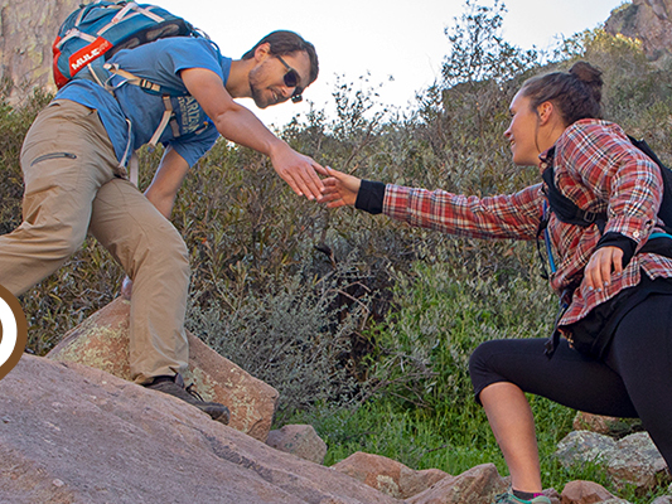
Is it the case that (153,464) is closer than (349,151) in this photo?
Yes

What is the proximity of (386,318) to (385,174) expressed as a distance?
4.64ft

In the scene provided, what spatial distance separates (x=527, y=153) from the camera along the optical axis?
344 cm

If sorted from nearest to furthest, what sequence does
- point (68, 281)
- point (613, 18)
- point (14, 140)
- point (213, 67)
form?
point (213, 67) → point (68, 281) → point (14, 140) → point (613, 18)

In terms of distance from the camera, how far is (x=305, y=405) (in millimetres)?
5961

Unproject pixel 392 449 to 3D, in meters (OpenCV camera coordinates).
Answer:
(0.23, 0.79, 5.26)

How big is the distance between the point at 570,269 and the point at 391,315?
3.30 m

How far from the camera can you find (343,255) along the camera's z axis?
7171mm

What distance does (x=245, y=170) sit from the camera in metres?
7.41

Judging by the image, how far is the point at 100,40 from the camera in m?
4.55

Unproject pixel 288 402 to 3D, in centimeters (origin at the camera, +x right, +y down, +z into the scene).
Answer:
(-21, 67, 588)

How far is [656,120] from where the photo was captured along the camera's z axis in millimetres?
14893

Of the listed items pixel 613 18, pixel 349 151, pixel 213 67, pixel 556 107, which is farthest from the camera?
pixel 613 18

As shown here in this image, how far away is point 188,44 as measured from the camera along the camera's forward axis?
14.4ft

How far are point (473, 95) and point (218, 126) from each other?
568 cm

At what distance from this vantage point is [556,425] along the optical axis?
550cm

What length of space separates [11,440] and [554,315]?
386 cm

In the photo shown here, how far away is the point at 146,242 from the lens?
176 inches

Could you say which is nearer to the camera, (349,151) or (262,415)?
(262,415)

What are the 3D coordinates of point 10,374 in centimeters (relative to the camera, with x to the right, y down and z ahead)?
(-91, 35, 377)

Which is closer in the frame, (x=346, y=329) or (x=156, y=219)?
(x=156, y=219)

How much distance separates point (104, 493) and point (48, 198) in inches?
59.1

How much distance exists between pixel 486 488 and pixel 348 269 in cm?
317
